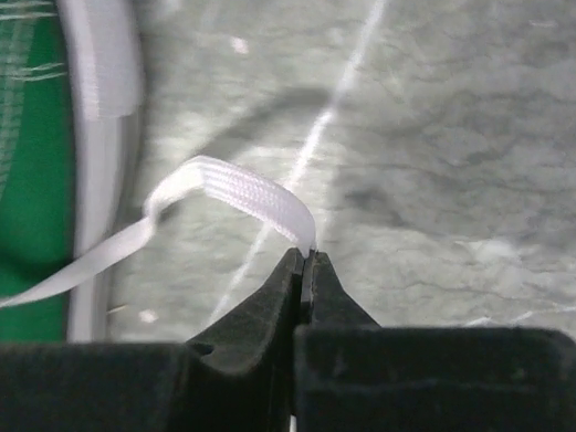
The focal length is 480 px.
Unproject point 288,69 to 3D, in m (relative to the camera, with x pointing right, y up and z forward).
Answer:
(0.000, 0.045, 0.146)

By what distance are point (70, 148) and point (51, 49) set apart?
3.1cm

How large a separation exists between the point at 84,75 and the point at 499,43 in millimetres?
117

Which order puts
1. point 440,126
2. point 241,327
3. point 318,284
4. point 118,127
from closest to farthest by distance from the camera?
point 241,327, point 318,284, point 440,126, point 118,127

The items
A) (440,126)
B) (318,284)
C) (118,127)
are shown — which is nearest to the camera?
(318,284)

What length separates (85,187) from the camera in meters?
0.17

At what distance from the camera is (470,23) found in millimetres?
123

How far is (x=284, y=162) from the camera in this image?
16.2 centimetres

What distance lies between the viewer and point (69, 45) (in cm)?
13.7

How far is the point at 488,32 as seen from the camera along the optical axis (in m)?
0.12

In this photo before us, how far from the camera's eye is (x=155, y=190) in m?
0.18

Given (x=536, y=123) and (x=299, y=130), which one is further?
(x=299, y=130)

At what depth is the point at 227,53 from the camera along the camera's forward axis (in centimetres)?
15.1

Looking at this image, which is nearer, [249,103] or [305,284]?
[305,284]

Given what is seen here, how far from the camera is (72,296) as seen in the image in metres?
0.20

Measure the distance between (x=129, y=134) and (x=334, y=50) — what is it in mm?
77

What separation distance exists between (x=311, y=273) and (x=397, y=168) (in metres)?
0.05

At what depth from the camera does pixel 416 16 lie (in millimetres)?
127

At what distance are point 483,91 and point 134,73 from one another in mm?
107

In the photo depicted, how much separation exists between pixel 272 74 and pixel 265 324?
0.286 feet

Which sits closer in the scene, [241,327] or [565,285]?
[241,327]

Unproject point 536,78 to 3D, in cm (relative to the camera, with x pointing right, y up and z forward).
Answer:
(6.8, 3.7, 12.4)

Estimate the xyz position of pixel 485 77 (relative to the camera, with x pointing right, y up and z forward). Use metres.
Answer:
(0.055, 0.038, 0.128)
